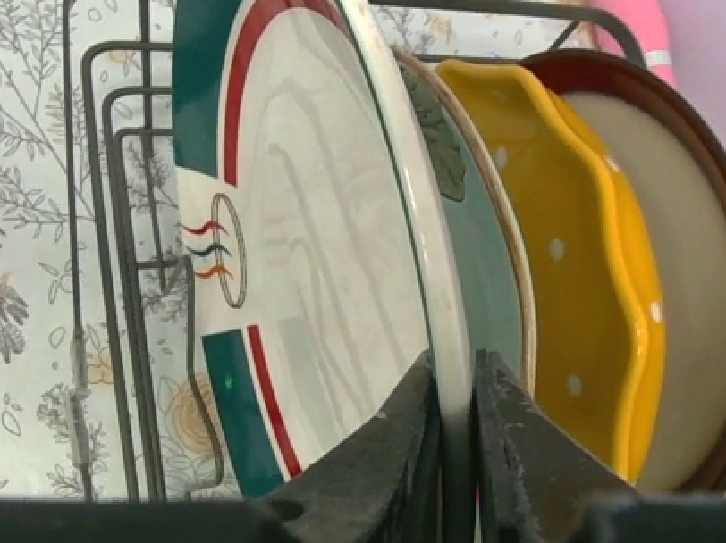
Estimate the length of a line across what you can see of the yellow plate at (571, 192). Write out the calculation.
Actual size ≈ 13.5 cm
Edges: (517, 66), (638, 472)
Size in the image = sqrt((638 - 517)^2 + (472 - 66)^2) = 424 px
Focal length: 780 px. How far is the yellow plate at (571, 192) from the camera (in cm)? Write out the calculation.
Depth = focal length * actual size / size in the image = 780 * 13.5 / 424 = 24.8 cm
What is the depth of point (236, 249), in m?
0.265
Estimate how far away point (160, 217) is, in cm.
36.1
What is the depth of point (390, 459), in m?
0.089
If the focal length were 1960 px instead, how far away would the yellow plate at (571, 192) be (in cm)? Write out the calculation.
Depth = focal length * actual size / size in the image = 1960 * 13.5 / 424 = 62.4 cm
